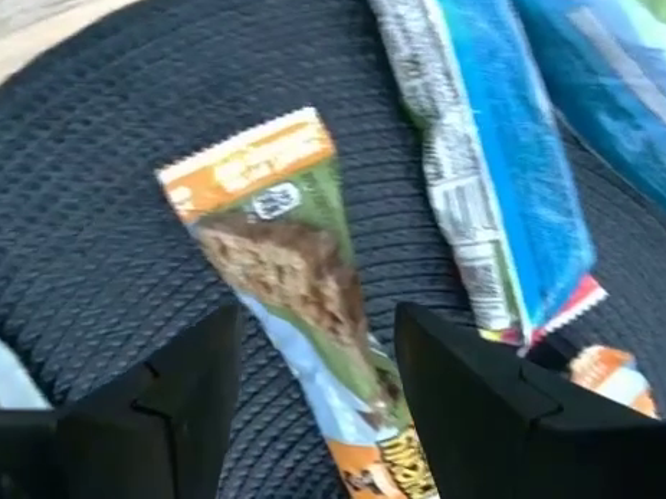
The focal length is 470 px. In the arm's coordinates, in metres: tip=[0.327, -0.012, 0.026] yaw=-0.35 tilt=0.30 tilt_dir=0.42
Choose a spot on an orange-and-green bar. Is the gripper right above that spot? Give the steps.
Orange-and-green bar: pixel (284, 255)
Where the gripper would land: (298, 300)
Error right in the picture: about -0.004 m
Error up in the picture: about 0.013 m
Picture right, in the arm's axes = (cos(yaw), sin(yaw)) = (cos(-0.35), sin(-0.35)) = (0.939, -0.343)
Picture up, in the arm's axes = (-sin(yaw), cos(yaw)) = (0.343, 0.939)
Move = error right * picture right + error up * picture up = -0.004 * (0.939, -0.343) + 0.013 * (0.343, 0.939) = (0.001, 0.014) m
Target = tip + move = (0.327, -0.012) + (0.001, 0.014) = (0.328, 0.002) m
Distance to move = sqrt(0.001^2 + 0.014^2) = 0.014 m
Lined up (within 0.02 m)? 0.014 < 0.02, so yes
